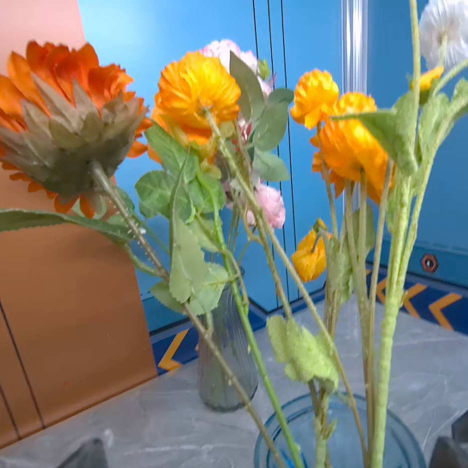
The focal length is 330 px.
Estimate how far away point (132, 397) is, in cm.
61.3
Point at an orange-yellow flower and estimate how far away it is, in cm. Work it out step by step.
Pixel: (316, 90)
Endpoints: (295, 89), (332, 107)
Apparent size = √((332 − 295)² + (107 − 89)²) = 41 px
True size ≈ 3.0 cm
Depth = focal length × true size / apparent size = 330 × 3.0 / 41 = 24.1 cm
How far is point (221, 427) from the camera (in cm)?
53.0
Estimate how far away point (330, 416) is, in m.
0.242
